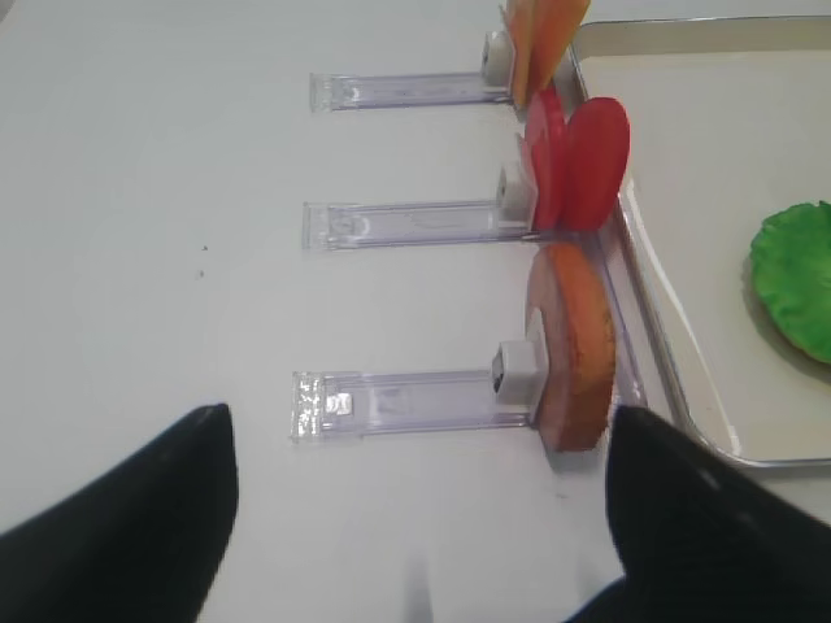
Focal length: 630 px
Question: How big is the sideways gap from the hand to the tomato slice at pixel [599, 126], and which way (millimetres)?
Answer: Right by 104 millimetres.

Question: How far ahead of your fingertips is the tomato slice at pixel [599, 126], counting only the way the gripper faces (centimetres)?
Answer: About 26.3 centimetres.

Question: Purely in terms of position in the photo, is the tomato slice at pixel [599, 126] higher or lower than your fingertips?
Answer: Higher.

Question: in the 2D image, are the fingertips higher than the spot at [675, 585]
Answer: Yes.

